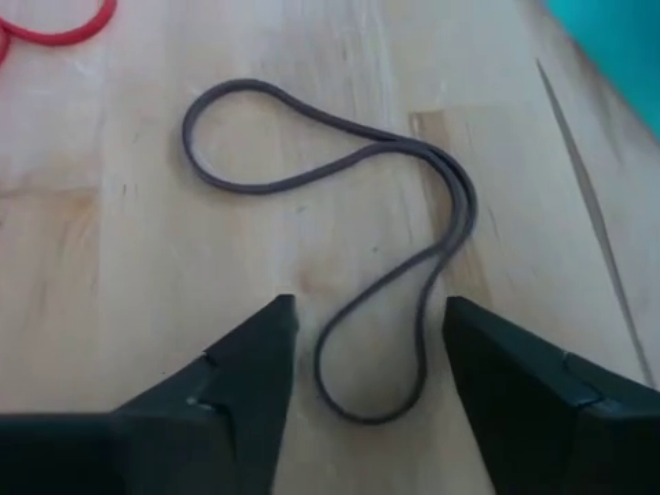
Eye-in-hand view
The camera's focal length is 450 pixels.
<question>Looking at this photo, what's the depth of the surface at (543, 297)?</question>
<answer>0.100 m.</answer>
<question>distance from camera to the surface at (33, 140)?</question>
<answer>0.108 m.</answer>
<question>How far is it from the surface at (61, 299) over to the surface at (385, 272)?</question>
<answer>0.071 m.</answer>
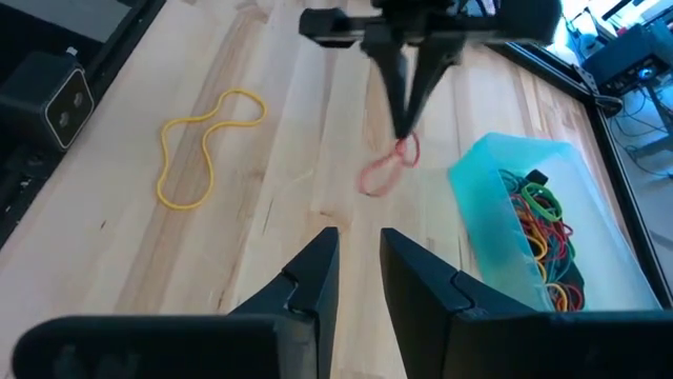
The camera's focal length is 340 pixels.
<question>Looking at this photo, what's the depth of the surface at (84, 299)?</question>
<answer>0.212 m.</answer>
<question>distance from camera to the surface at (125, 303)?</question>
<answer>0.220 m.</answer>
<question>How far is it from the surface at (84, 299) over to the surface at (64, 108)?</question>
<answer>0.121 m.</answer>
